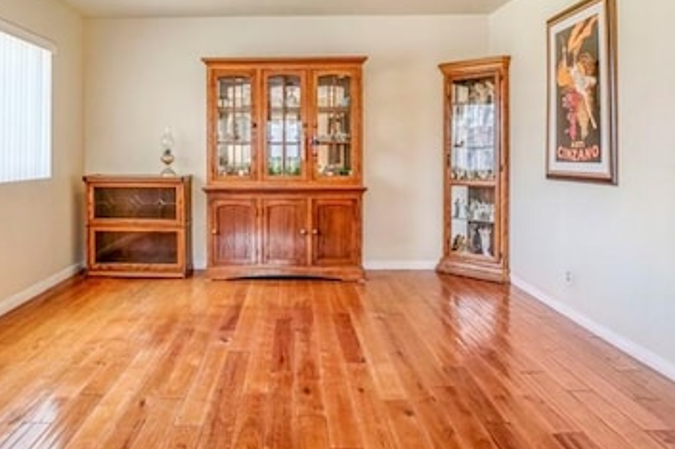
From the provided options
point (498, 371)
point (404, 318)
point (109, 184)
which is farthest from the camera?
point (109, 184)

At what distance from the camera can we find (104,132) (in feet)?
15.8

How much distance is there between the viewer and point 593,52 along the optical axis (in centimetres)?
334

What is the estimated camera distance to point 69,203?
453 centimetres

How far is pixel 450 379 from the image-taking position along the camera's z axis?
2.83 meters

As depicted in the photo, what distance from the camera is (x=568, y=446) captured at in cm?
228

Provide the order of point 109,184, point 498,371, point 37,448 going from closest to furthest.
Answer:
point 37,448 < point 498,371 < point 109,184

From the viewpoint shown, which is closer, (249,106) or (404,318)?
(404,318)

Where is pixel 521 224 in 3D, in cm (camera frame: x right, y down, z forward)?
(149, -4, 459)

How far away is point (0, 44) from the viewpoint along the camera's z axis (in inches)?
131

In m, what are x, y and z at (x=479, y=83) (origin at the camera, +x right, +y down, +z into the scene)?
(1.25, -1.30, 4.78)

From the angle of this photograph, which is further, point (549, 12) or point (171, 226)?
point (171, 226)

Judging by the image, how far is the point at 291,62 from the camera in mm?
4504

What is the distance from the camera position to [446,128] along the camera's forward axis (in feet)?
16.3

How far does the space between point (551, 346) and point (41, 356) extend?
290cm

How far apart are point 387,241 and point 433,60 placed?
1.78 meters

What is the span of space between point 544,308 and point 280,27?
3.25m

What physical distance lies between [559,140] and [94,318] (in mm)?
3440

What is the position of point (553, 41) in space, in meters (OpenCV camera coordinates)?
(1.52, -1.33, 3.79)

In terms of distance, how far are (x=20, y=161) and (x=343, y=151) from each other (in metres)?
2.66

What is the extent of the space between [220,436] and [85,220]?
10.5 ft

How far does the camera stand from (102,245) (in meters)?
4.59

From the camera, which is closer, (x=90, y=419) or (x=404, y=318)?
(x=90, y=419)
